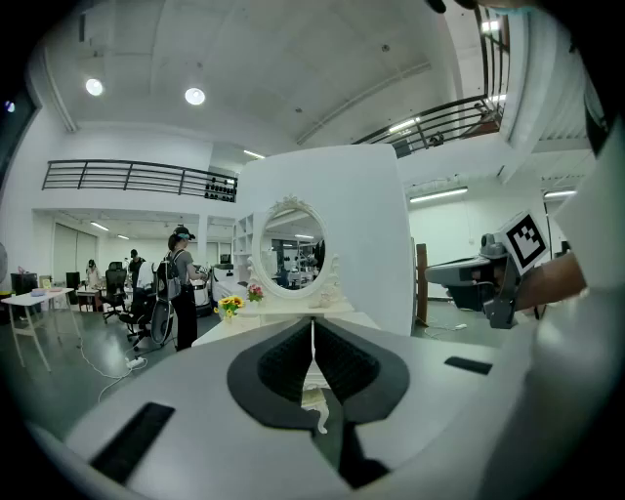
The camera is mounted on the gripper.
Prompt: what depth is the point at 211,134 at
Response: 3196 mm.

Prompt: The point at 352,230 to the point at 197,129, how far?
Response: 5078 mm.

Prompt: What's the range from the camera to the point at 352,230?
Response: 1177 mm.

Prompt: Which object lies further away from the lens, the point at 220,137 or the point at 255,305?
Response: The point at 220,137.

